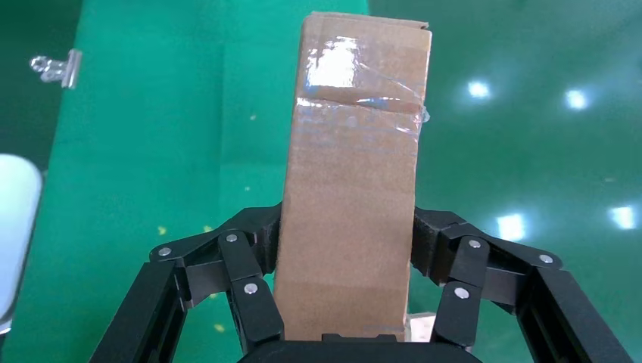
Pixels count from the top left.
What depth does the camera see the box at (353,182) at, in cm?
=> 12.6 centimeters
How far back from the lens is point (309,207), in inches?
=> 5.0 inches
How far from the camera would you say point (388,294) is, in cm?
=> 12.4 centimeters
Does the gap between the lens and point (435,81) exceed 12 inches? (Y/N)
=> Y
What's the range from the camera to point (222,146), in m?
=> 0.605 meters
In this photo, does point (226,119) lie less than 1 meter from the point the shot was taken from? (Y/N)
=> Y
